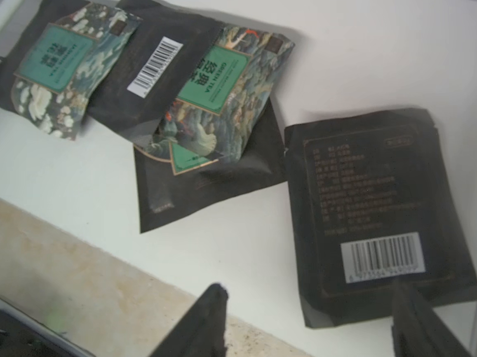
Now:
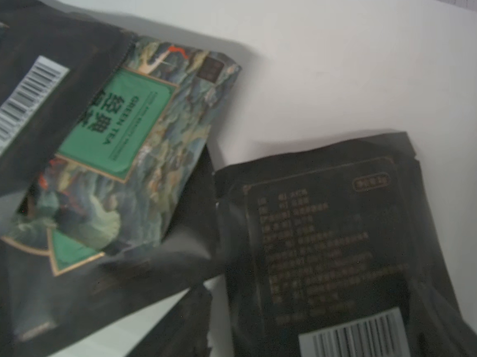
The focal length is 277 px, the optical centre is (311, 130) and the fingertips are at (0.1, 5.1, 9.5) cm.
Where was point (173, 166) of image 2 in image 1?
[249, 108]
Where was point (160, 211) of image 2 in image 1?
[241, 135]
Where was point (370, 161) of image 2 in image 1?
[398, 127]
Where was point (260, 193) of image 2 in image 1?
[315, 146]
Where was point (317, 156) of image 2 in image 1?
[357, 122]
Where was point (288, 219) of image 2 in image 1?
[335, 164]
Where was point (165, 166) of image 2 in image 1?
[244, 107]
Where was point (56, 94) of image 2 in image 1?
[176, 60]
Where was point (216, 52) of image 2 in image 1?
[277, 33]
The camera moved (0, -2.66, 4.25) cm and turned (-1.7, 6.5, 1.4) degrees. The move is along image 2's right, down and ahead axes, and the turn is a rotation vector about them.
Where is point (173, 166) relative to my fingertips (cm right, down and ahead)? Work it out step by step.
Same point in image 1: (249, 108)
Lens distortion: small
Without the rotation = (249, 108) rotated by (1.7, -6.5, -1.4) degrees = (214, 101)
Parallax in y = 101 - 166 = -65 px
Pixels from centre = 101 - 130 = -29 px
Depth = (focal length × move down - pixels from centre × move ahead) / parallax = (277 × (-2.66) - (-29) × 4.25) / (-65) = (-736.82 - (-123.25)) / (-65) = -613.57 / (-65) = 9.4 cm
Right of the camera = (x - centre x) × depth / focal length = (173 - 311) × 9.4 / 277 = -4.7 cm
Down from the camera = (y - centre y) × depth / focal length = (166 - 130) × 9.4 / 277 = 1.2 cm
Offset = (right, down, depth) - fingertips = (-4.7, 1.2, 9.4) - (0.1, 5.1, 9.5) = (-4.8, -3.9, -0.1) cm
Would closing now pinch that exact spot? no
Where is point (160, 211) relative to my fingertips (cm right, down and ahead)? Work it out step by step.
Same point in image 1: (241, 135)
Lens distortion: small
Without the rotation = (241, 135) rotated by (1.7, -6.5, -1.4) degrees = (206, 129)
Parallax in y = 129 - 211 = -82 px
Pixels from centre = 129 - 130 = -1 px
Depth = (focal length × move down - pixels from centre × move ahead) / parallax = (277 × (-2.66) - (-1) × 4.25) / (-82) = (-736.82 - (-4.25)) / (-82) = -732.57 / (-82) = 8.9 cm
Right of the camera ≈ -4.9 cm
Down from the camera ≈ 2.4 cm
Offset = (right, down, depth) - fingertips = (-4.9, 2.4, 8.9) - (0.1, 5.1, 9.5) = (-5.0, -2.7, -0.6) cm
Would closing now pinch that exact spot? no
